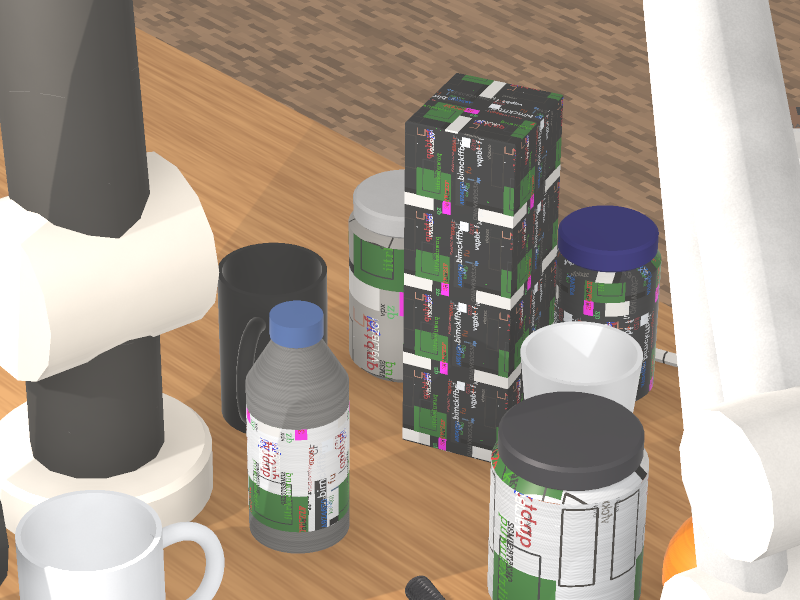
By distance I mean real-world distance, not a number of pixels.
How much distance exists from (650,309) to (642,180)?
1863 mm

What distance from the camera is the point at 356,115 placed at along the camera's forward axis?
3.64 meters

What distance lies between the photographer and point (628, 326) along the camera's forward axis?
163.0 centimetres

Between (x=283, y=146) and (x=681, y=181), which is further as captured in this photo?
(x=283, y=146)

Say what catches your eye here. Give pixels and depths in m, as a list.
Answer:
- jar (567, 500): 1.417 m
- bottle (298, 436): 1.490 m

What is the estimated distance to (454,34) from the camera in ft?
12.69

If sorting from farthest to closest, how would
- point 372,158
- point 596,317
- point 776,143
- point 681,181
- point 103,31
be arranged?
point 372,158 → point 596,317 → point 103,31 → point 681,181 → point 776,143

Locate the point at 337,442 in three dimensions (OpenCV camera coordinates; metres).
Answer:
(-0.035, 0.080, 1.506)

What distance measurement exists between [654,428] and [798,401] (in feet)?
2.56

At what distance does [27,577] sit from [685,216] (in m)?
0.45

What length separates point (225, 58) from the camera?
12.449 ft

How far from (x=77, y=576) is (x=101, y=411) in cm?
16.8

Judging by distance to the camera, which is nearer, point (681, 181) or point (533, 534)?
point (681, 181)

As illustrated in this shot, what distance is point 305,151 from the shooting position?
1.96 metres

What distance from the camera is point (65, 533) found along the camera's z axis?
56.40 inches

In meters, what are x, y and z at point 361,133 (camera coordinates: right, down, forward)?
(-0.052, -0.224, 3.595)

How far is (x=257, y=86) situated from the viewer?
3.72 meters

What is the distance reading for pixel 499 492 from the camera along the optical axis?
4.731 feet
